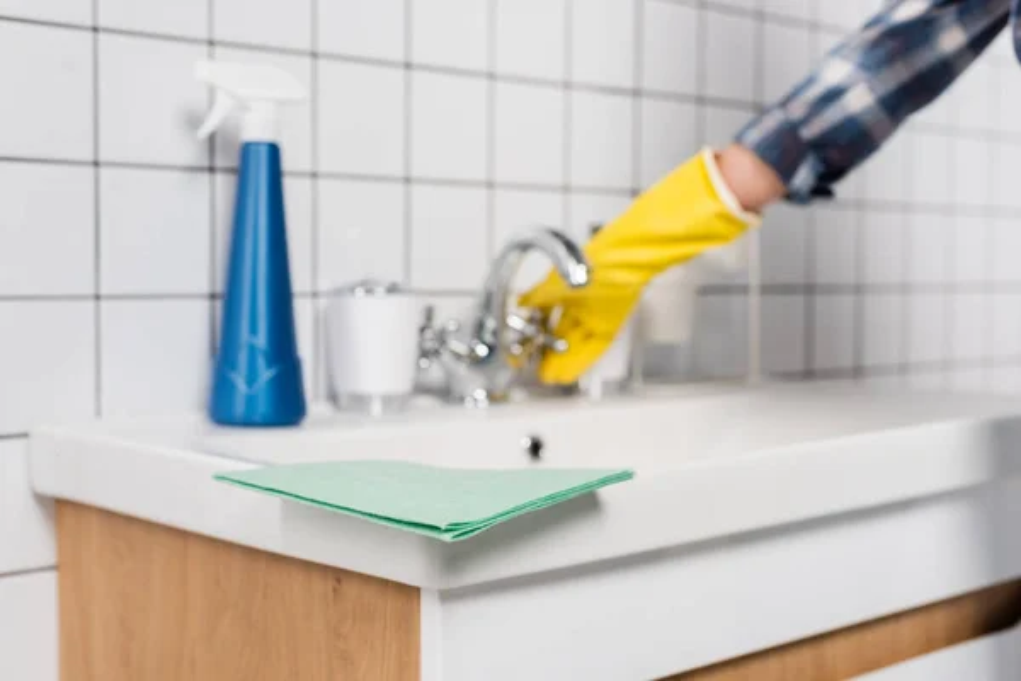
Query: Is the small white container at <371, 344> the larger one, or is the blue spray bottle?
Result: The blue spray bottle.
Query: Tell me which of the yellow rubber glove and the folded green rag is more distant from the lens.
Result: The yellow rubber glove.
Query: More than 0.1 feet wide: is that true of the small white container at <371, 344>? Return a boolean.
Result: True
